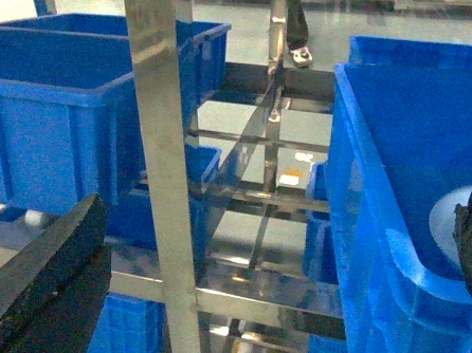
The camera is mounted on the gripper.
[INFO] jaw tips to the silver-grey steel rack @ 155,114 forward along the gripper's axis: 22.0 centimeters
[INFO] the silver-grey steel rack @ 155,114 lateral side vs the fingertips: left
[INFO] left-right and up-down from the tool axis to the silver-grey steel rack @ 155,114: left: 8.2 centimeters and down: 10.5 centimeters
